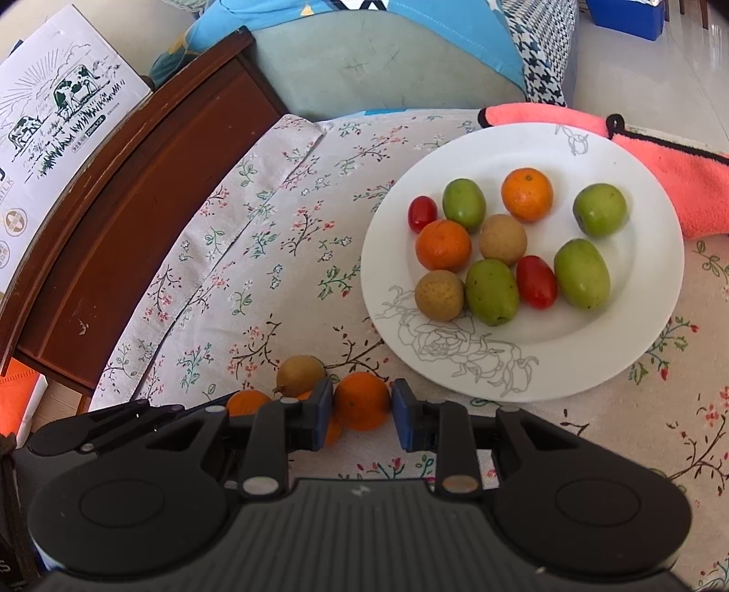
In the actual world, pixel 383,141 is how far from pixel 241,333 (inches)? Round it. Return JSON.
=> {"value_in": 9}
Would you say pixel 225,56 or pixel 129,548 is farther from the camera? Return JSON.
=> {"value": "pixel 225,56"}
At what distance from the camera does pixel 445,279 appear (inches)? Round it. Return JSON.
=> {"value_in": 7}
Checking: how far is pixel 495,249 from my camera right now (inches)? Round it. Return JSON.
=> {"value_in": 7}
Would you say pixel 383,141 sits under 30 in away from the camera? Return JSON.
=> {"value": true}
